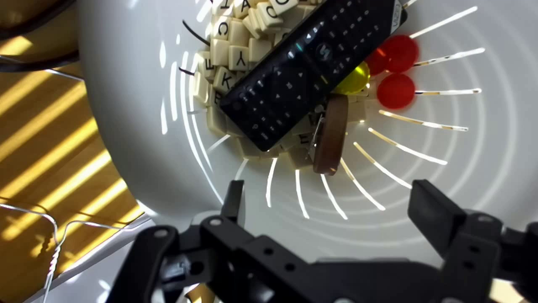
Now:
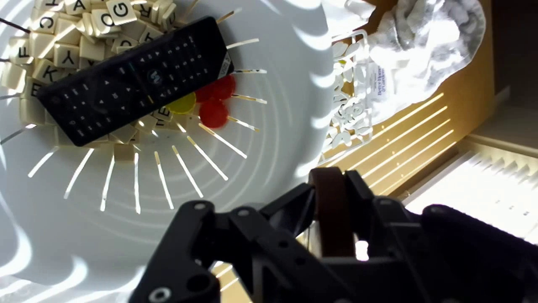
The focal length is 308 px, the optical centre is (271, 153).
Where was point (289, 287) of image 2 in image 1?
on the gripper
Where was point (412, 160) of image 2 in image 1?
out of view
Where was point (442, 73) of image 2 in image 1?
out of view
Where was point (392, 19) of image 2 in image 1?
out of view
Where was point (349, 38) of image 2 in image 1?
out of view
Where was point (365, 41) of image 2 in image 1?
out of view
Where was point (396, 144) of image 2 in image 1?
out of view
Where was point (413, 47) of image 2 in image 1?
out of view
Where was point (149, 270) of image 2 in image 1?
on the gripper
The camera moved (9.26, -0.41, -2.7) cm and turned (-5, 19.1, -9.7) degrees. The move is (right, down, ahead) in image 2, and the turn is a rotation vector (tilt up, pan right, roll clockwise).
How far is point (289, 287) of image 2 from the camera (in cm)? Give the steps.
Same point in image 1: it moves with the camera, so can't triangulate
Estimated depth ~ 8.1 cm
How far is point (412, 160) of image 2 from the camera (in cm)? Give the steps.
Same point in image 1: out of view, so can't triangulate
Estimated depth ~ 53.8 cm
